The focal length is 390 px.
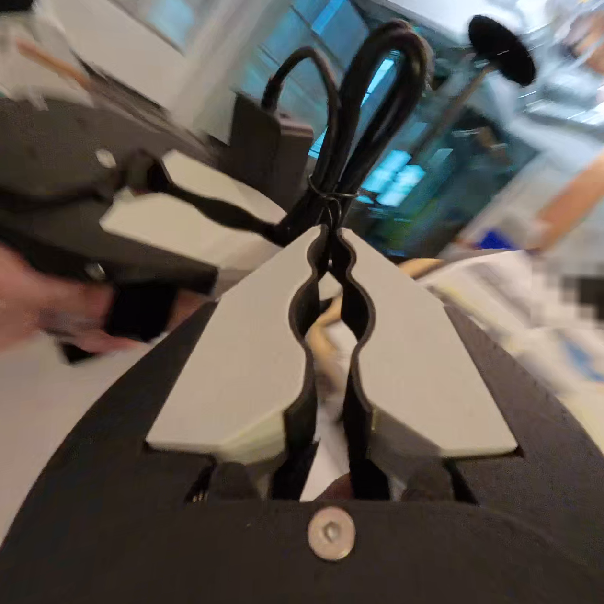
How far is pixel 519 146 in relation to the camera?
3973mm

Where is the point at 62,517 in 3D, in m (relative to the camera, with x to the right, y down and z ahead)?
(-0.033, 0.030, 0.060)

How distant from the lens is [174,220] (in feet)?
0.472

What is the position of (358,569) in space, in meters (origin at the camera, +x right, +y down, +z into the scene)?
(0.007, 0.032, 0.049)

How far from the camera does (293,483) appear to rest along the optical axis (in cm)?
45.3

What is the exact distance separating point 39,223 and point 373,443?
0.385ft

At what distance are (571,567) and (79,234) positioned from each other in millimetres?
139

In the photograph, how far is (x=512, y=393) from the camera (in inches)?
2.86

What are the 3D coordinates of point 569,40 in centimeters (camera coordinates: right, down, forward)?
(226.7, -221.5, 290.8)

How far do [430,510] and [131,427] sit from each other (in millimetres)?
50

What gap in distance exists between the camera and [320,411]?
68.3 centimetres

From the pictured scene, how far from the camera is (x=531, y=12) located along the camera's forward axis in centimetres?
237.5

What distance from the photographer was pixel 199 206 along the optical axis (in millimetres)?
163

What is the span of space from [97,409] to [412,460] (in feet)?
0.185

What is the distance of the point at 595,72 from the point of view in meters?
2.927

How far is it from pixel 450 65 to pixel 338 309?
483.9 centimetres

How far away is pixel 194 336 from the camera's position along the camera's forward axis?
0.289ft
